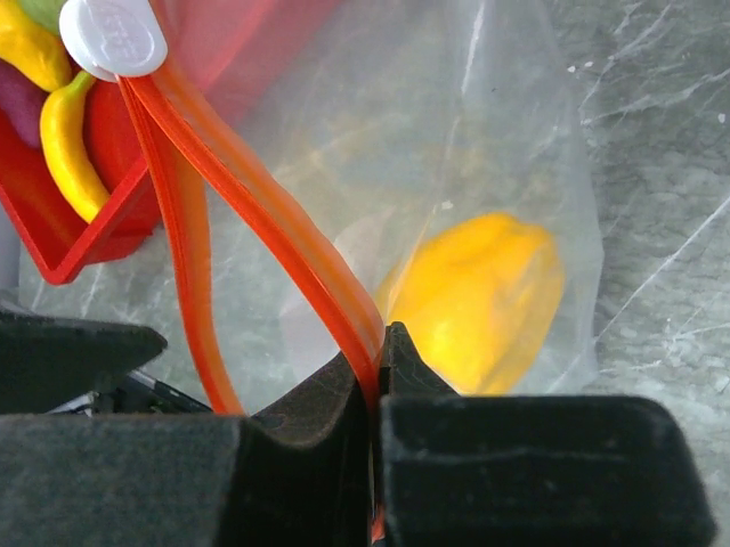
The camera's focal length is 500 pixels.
[request] Is point (256, 128) nearer to the point the photo was taken from than point (720, 67)? Answer yes or no.
[reply] No
[request] Determine whether point (512, 319) or point (220, 276) is closer to the camera. Use a full sentence.
[reply] Out of point (512, 319) and point (220, 276), closest to the camera is point (512, 319).
[request] i need the depth for point (96, 187)
Use a full sentence.
[reply] From the look of it, point (96, 187) is 507 millimeters from the camera.
[request] For this image, is the camera closer to point (264, 113) or not, when compared with point (41, 212)? Answer yes or no.
[reply] Yes
[request] What's the distance between point (512, 319) and point (720, 67)? Use a full sentence.
[reply] Point (720, 67) lies at a distance from point (512, 319) of about 197 millimeters.
